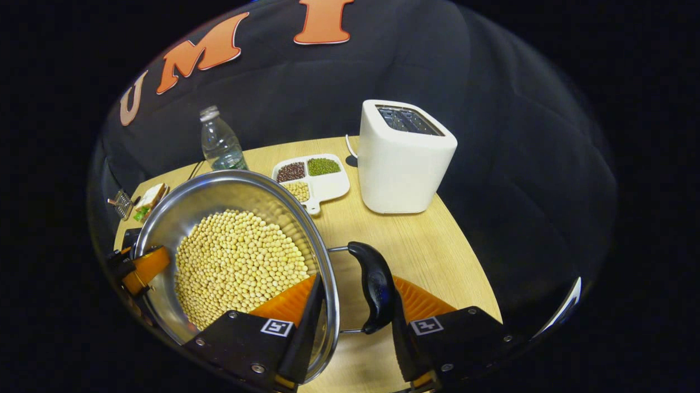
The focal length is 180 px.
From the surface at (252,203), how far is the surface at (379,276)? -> 17cm
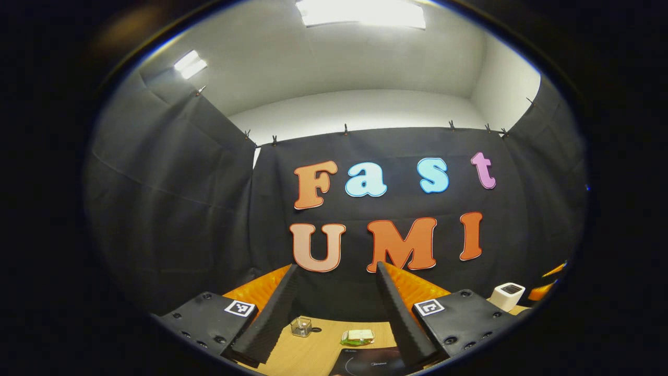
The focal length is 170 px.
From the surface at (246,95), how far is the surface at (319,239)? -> 249cm
